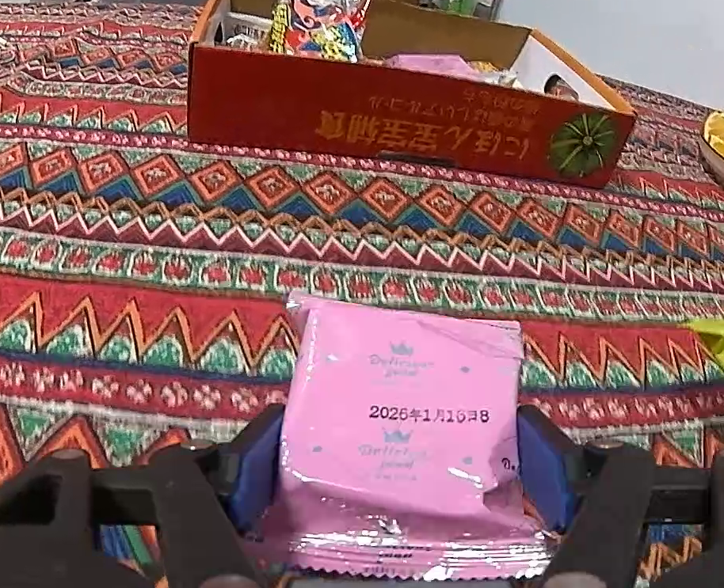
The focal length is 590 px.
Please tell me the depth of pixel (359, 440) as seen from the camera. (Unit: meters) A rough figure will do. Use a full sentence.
Pixel (359, 440) is at a depth of 0.13m.
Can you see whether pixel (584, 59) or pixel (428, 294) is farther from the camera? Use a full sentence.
Of the pair pixel (584, 59) and pixel (428, 294), the one farther out is pixel (584, 59).
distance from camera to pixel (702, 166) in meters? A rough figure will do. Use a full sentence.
Pixel (702, 166) has a depth from the camera of 0.55m.
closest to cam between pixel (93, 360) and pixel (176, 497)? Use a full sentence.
For pixel (93, 360) versus pixel (176, 497), closer to the camera is pixel (176, 497).
